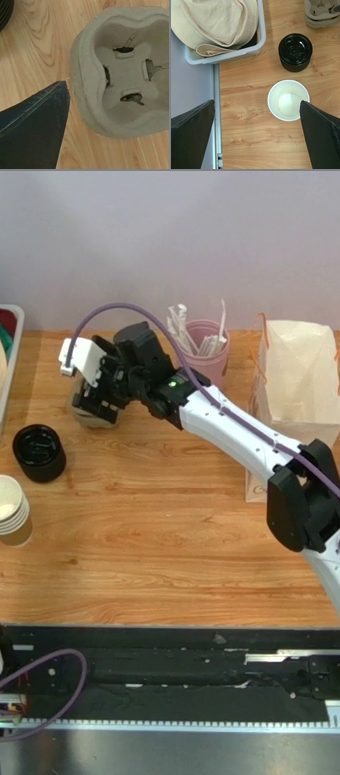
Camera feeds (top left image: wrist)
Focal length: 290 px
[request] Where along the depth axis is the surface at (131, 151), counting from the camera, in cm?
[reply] 31.1 cm
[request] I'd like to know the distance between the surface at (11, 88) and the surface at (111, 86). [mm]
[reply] 94 mm
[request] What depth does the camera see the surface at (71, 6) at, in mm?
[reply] 307 mm
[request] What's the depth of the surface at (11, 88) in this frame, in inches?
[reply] 11.3 in
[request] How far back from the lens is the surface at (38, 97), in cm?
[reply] 12.5 cm
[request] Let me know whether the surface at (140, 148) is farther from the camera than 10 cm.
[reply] yes
